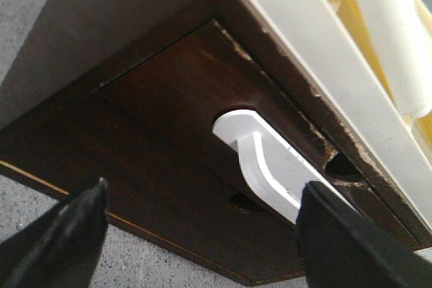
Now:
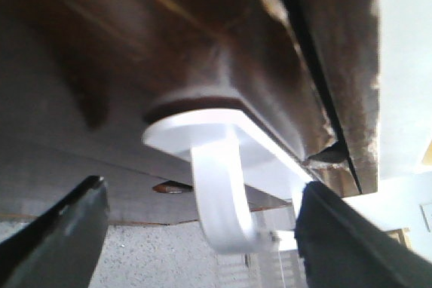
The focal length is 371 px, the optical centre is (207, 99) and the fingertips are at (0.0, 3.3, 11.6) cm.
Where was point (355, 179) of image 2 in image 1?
[388, 207]
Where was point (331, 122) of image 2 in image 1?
[315, 127]
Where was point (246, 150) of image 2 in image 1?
[269, 144]
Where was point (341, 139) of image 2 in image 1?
[335, 146]
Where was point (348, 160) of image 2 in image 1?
[363, 177]
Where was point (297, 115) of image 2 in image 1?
[287, 116]
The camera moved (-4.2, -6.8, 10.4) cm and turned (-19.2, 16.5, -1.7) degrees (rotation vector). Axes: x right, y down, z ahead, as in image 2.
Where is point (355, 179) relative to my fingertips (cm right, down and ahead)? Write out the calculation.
In image 1: (388, 207)
Lens distortion: small
With the camera's turn undone = (388, 207) rotated by (19.2, -16.5, 1.7) degrees = (263, 79)
Disparity in y = 79 - 179 = -100 px
Pixels from centre = 79 - 99 = -20 px
Depth = (focal length × move down - pixels from centre × move ahead) / disparity = (371 × (-6.8) - (-20) × 10.4) / (-100) = (-2522.8 - (-208)) / (-100) = -2314.8 / (-100) = 23.1 cm
Right of the camera = (x - centre x) × depth / focal length = (355 - 207) × 23.1 / 371 = 9.2 cm
Down from the camera = (y - centre y) × depth / focal length = (179 - 99) × 23.1 / 371 = 5.0 cm
From the fingertips = (right, down, depth) - fingertips = (9.2, 5.0, 23.1) - (0.0, 3.3, 11.6) = (9.2, 1.7, 11.5) cm
Between the fingers? no
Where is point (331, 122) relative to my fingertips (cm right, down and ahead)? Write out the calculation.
In image 1: (315, 127)
Lens distortion: small
With the camera's turn undone = (315, 127) rotated by (19.2, -16.5, 1.7) degrees = (207, 3)
Disparity in x = 207 - 331 = -124 px
Pixels from centre = 207 - 207 = 0 px
Depth = (focal length × move right - pixels from centre × move ahead) / disparity = (371 × (-4.2) - 0 × 10.4) / (-124) = (-1558.2 - 0) / (-124) = -1558.2 / (-124) = 12.6 cm
Right of the camera = (x - centre x) × depth / focal length = (331 - 207) × 12.6 / 371 = 4.2 cm
Down from the camera = (y - centre y) × depth / focal length = (122 - 99) × 12.6 / 371 = 0.8 cm
From the fingertips = (right, down, depth) - fingertips = (4.2, 0.8, 12.6) - (0.0, 3.3, 11.6) = (4.2, -2.5, 1.0) cm
Between the fingers? no
